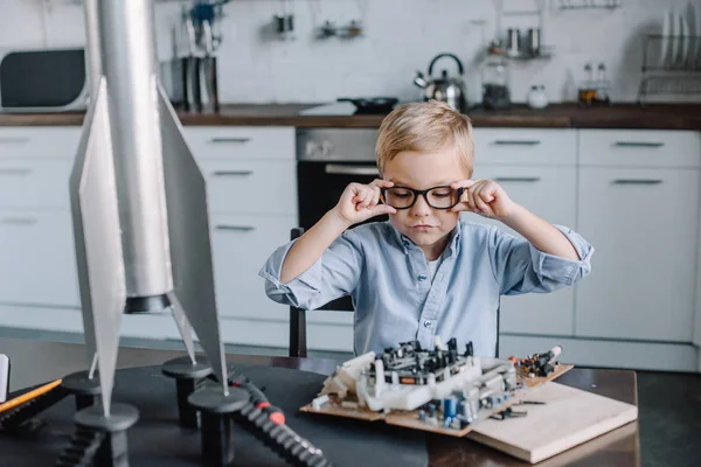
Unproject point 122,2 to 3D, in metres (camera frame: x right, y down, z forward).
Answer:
(-0.24, -0.25, 0.99)

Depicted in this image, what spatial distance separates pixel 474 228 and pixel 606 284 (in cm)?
203

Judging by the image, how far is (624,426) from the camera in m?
1.13

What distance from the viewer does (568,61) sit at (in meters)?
4.08

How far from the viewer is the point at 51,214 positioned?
4172 mm

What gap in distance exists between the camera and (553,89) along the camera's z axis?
4.12 meters

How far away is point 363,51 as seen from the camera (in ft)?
14.1

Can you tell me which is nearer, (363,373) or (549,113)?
(363,373)

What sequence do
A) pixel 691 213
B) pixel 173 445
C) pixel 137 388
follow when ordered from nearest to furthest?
pixel 173 445 < pixel 137 388 < pixel 691 213

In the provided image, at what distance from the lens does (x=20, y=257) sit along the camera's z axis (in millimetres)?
4266

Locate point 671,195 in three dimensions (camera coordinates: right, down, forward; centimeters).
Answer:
(119, -14, 346)

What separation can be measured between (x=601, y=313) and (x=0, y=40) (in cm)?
327

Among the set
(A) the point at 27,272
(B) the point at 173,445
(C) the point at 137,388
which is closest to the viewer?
(B) the point at 173,445

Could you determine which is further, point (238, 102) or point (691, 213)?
point (238, 102)

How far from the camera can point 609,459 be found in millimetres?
1042

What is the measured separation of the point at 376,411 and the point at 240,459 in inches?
7.2

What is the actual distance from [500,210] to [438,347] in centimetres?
35

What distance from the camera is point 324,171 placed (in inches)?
147

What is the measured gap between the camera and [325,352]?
13.1ft

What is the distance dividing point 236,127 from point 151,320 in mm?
1006

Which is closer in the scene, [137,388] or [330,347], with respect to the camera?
[137,388]

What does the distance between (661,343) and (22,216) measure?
9.18 ft

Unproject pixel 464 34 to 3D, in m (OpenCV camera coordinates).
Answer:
(0.51, -0.88, 4.14)
